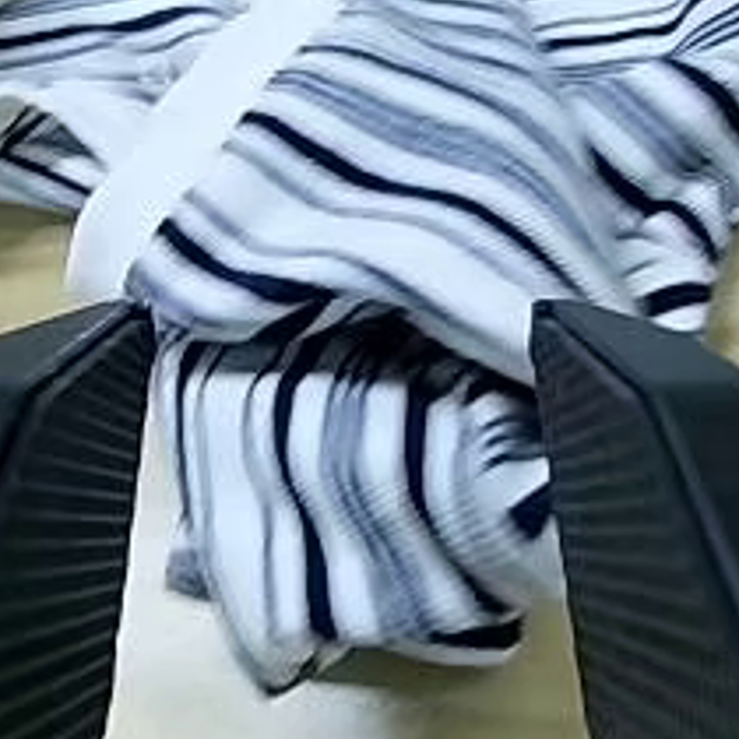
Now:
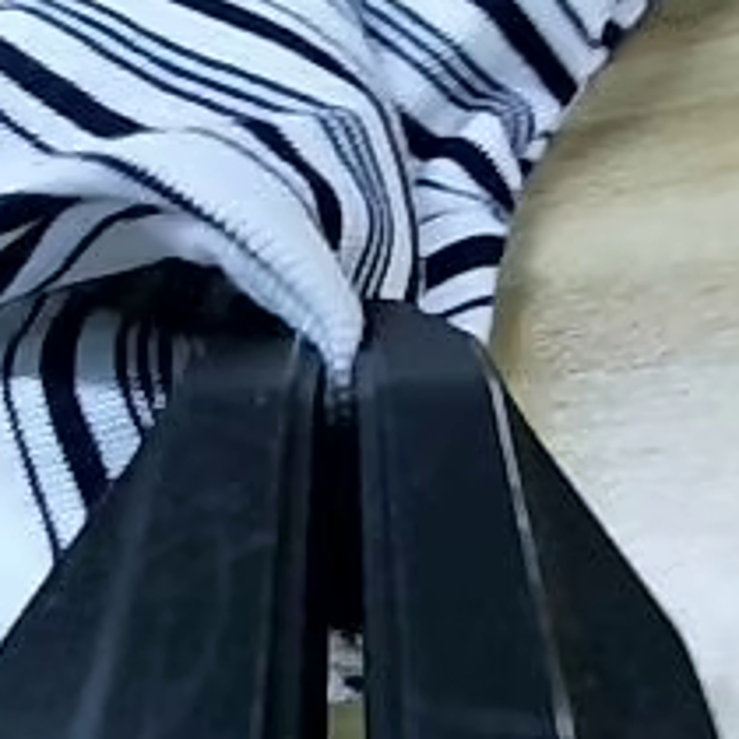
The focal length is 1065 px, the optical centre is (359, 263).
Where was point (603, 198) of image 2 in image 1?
out of view
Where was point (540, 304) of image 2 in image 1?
out of view
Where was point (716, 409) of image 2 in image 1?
out of view
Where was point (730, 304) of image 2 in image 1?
out of view
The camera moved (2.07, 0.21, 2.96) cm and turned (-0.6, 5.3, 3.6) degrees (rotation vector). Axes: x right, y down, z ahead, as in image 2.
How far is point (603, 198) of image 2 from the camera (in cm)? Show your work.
In image 1: out of view, so can't triangulate
Depth by eye ≈ 13.0 cm
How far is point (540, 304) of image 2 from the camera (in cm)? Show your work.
In image 1: out of view, so can't triangulate
Depth by eye ≈ 12.5 cm
